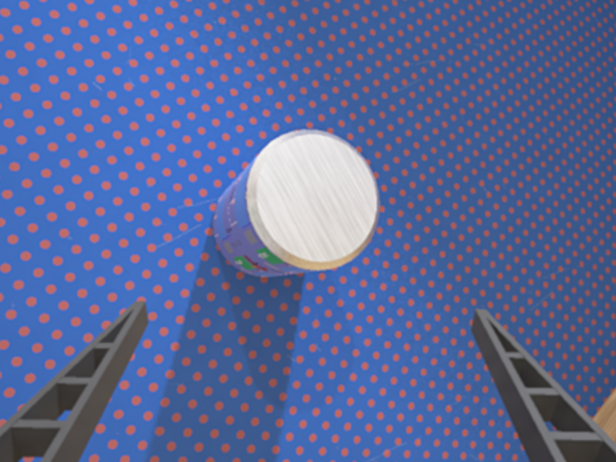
Measure point (400, 102) to the can near (298, 207), straight line. Report lengths in inches.
=> 8.2
how far away is the can near (298, 207) from the camera in this shot
Report lengths in inches.
=> 9.3
How far away does point (356, 416) sit from the point where this was shot? Report lengths in inches.
=> 13.7
